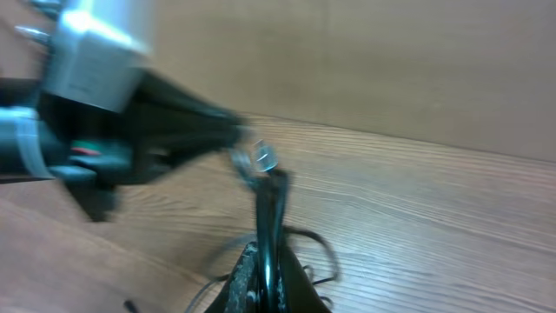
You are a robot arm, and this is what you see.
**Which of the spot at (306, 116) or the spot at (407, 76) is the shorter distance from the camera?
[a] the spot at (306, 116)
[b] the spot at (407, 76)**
b

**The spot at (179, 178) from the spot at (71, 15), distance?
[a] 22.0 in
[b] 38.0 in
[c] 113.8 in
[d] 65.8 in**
a

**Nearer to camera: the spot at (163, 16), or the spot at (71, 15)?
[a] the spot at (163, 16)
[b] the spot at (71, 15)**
b

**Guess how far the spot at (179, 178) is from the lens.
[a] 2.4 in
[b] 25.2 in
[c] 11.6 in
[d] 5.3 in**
b

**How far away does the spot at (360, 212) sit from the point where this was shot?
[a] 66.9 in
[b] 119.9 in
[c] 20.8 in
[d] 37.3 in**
c

